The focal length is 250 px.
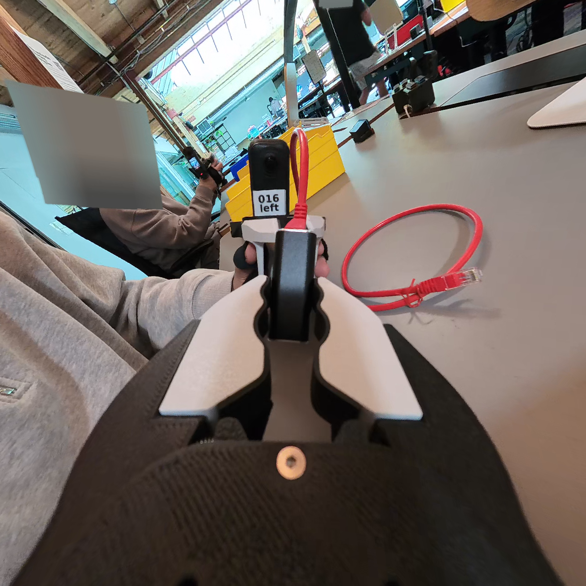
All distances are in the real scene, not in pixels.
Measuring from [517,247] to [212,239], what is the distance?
1.069 m

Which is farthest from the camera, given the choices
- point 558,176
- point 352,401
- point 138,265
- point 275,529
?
point 138,265

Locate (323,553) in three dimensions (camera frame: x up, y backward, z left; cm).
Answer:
(-4.2, -4.0, -0.5)

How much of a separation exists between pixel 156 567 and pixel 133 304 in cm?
39.4

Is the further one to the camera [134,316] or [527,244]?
[134,316]

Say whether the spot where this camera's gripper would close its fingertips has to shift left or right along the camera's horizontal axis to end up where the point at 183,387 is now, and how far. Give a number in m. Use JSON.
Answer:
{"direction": "left", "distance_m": 0.030}

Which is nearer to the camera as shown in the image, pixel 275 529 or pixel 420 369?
pixel 275 529

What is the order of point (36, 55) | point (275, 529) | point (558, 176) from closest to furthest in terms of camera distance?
point (275, 529) < point (558, 176) < point (36, 55)

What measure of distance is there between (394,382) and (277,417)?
165 mm

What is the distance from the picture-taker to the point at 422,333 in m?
0.191

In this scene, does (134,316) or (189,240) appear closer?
(134,316)

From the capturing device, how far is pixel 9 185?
306.9 cm

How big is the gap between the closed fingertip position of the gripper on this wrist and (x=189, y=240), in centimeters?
100.9

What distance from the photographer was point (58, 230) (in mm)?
3218

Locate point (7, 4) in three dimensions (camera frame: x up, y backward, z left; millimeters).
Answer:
(3281, -2795, 3246)

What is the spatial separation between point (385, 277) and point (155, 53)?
6.792 m

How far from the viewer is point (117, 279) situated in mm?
370

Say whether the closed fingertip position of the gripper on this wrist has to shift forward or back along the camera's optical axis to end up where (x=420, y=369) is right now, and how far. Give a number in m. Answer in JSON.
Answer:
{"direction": "back", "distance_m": 0.069}

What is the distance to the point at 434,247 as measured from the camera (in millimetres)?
248

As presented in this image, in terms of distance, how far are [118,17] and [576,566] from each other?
675.4 cm

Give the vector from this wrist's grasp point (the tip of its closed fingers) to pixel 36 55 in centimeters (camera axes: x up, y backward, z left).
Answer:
(124.5, -115.1, 135.1)

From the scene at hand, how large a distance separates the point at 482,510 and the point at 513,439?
0.111 metres

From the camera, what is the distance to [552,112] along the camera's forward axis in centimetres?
28.7

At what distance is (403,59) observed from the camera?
212.3 centimetres

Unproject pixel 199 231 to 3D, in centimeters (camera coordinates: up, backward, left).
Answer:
(25.9, -103.1, 39.3)

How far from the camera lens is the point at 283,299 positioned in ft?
0.405

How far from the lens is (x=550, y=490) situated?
0.107 m
